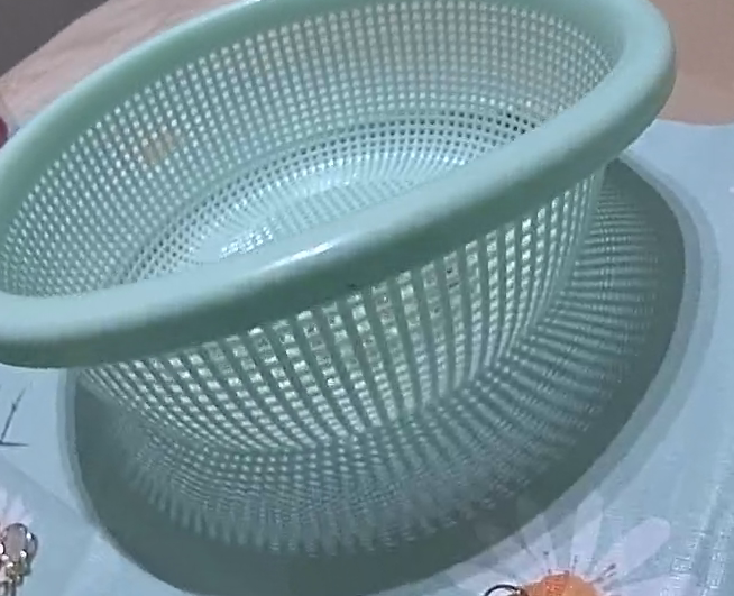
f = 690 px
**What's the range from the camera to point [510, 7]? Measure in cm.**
23 cm

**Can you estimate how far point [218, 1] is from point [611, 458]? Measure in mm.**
642 mm

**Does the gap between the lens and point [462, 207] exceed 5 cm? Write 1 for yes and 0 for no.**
1

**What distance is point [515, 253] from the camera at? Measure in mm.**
139 mm

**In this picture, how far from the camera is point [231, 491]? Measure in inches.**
7 in

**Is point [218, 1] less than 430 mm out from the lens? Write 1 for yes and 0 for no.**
0

